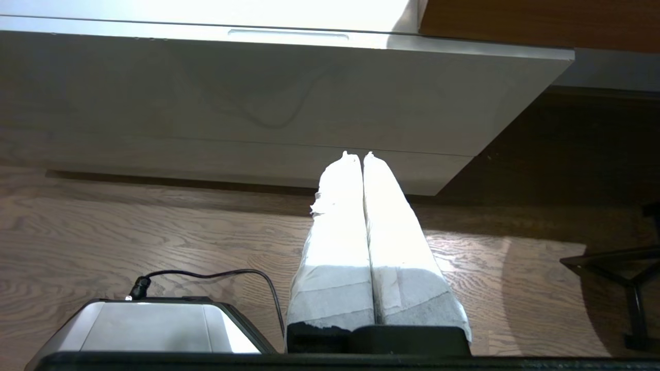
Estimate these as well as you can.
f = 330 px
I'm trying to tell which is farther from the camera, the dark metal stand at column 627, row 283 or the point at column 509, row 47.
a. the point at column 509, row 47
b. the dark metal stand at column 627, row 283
b. the dark metal stand at column 627, row 283
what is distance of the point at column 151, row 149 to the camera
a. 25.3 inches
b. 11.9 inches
a. 25.3 inches
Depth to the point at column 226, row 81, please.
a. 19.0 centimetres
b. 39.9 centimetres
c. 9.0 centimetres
b. 39.9 centimetres
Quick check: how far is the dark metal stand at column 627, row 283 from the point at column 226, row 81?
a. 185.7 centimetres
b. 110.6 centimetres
b. 110.6 centimetres
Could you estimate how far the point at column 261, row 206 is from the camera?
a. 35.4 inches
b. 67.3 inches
a. 35.4 inches
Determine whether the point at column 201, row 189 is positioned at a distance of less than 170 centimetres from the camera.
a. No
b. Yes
b. Yes
